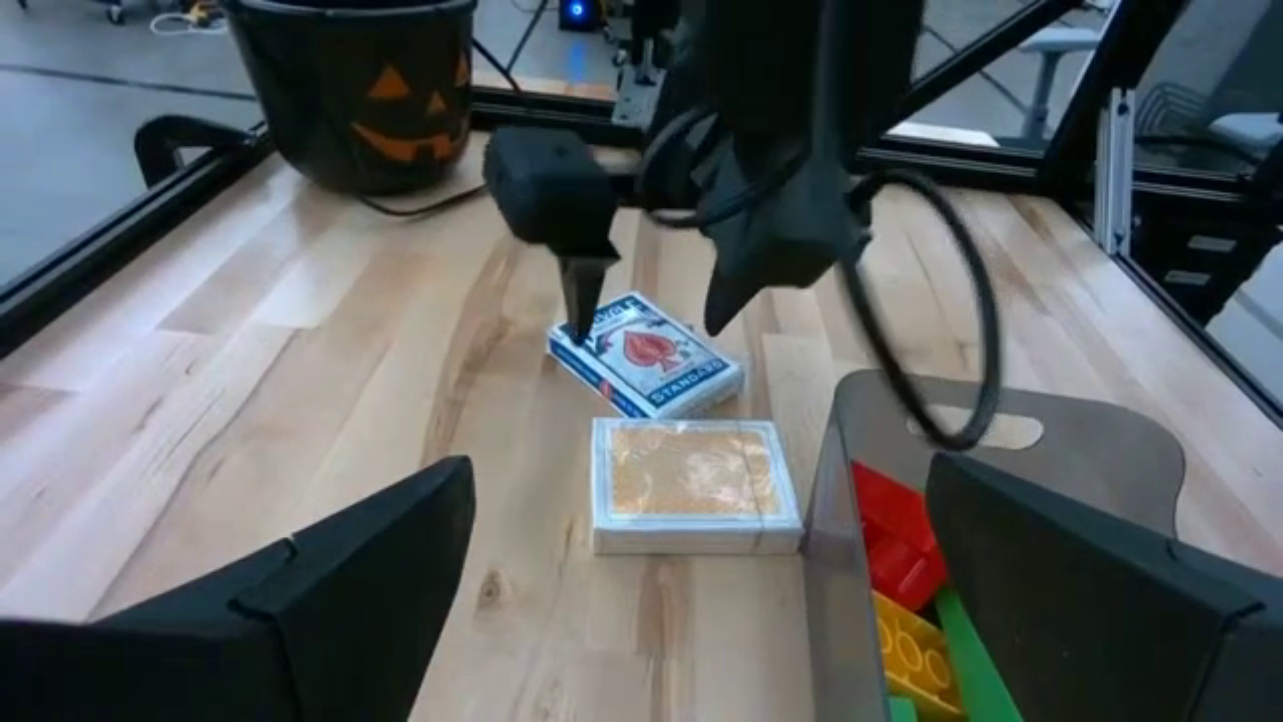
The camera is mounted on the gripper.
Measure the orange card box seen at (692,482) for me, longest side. 9.2 centimetres.
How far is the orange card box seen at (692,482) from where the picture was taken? 29.7 centimetres.
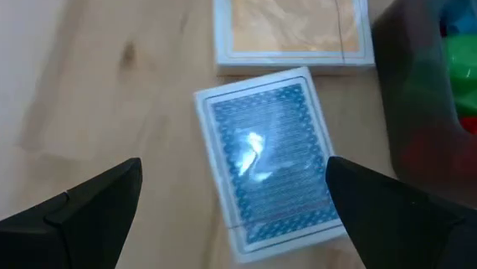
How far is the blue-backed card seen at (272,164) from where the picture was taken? 13.8 centimetres.
